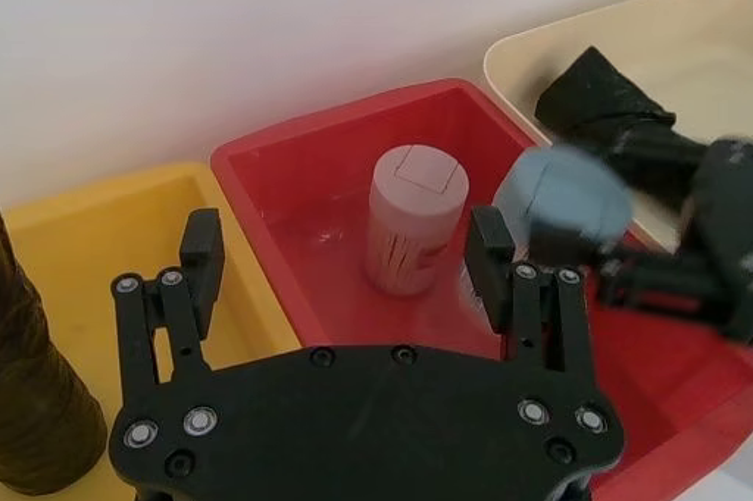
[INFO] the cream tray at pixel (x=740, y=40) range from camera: 58.1cm
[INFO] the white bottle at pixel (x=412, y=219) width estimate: 4.8cm
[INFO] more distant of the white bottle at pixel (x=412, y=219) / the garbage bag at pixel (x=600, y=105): the garbage bag
